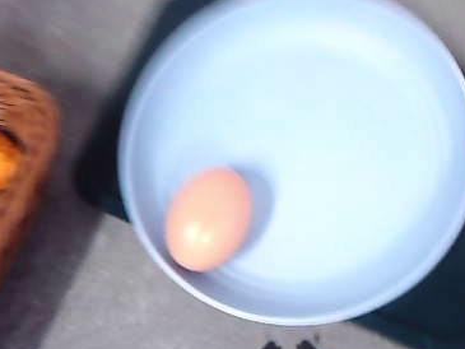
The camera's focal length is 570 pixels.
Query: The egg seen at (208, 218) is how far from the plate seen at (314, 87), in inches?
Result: 4
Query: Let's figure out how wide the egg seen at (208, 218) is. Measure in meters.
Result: 0.05
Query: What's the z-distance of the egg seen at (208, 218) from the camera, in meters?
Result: 0.30
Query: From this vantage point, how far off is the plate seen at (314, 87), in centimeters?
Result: 35
